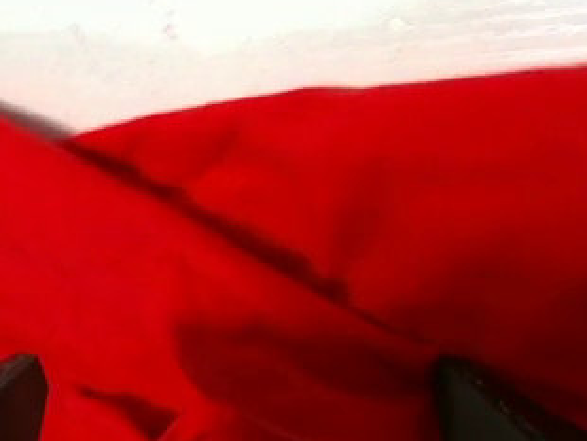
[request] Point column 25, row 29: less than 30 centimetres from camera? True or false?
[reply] true
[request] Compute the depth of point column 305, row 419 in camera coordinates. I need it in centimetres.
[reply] approximately 15.4 centimetres
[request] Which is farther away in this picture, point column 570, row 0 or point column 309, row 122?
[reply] point column 309, row 122
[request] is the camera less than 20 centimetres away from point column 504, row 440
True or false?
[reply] true
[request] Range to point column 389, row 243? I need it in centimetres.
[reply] approximately 14.2 centimetres
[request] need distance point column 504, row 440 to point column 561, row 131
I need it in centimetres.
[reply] approximately 4.9 centimetres
